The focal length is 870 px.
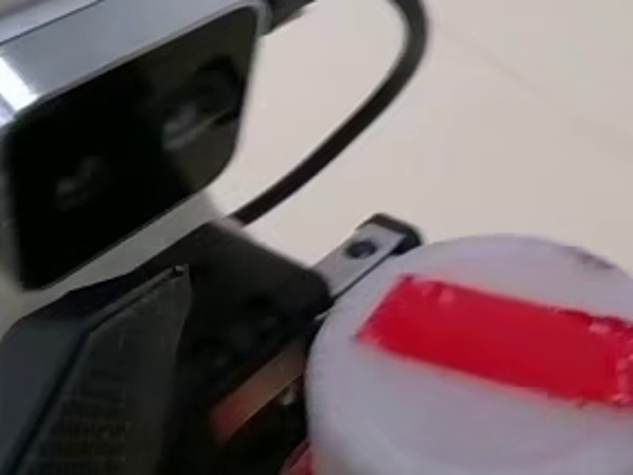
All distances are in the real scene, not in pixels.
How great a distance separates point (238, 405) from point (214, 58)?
0.050m

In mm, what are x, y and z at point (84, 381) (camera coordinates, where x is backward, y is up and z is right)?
(-76, -12, -19)

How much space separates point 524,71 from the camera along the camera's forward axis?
0.499 m

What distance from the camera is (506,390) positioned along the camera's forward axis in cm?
9.2

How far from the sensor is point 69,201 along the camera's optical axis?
0.120m

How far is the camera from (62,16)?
11.1cm

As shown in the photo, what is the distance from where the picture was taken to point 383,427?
9.2 cm

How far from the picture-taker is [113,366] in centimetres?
8.2

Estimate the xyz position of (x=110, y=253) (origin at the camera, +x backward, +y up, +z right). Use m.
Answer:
(-0.139, -0.002, -0.032)

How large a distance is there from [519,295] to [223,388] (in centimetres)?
4.9

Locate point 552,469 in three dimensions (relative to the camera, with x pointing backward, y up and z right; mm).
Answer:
(-85, -23, 24)

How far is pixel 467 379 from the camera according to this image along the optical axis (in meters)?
0.094

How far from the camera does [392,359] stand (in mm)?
100

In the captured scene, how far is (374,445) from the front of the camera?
0.298 feet
